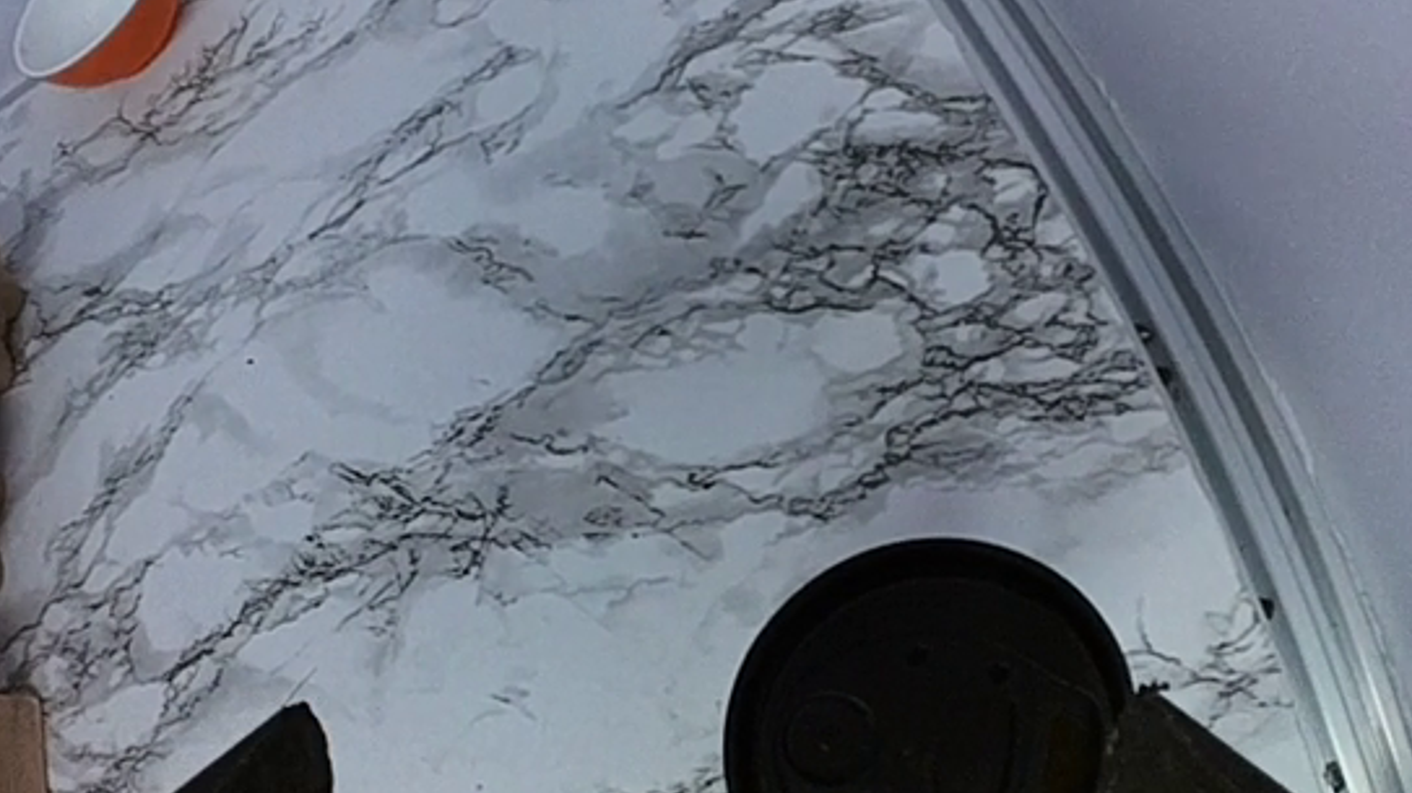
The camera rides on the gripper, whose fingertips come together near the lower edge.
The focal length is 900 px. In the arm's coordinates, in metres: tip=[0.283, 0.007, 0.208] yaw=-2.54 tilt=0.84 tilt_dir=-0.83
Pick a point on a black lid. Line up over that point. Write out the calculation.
Black lid: pixel (927, 700)
Where the gripper would land: (781, 717)
Error right in the image: about 0.029 m
Error up in the image: about 0.002 m
Image right, in the arm's axes = (cos(yaw), sin(yaw)) = (cos(-2.54), sin(-2.54)) = (-0.824, -0.566)
Image up, in the arm's axes = (-sin(yaw), cos(yaw)) = (0.566, -0.824)
Move = error right * image right + error up * image up = 0.029 * (-0.824, -0.566) + 0.002 * (0.566, -0.824) = (-0.023, -0.018) m
Target = tip + move = (0.283, 0.007) + (-0.023, -0.018) = (0.260, -0.011) m
Length of the move = sqrt((-0.023)^2 + (-0.018)^2) = 0.029 m
Already lined up (within 0.02 m)? 0.029 >= 0.02, so no
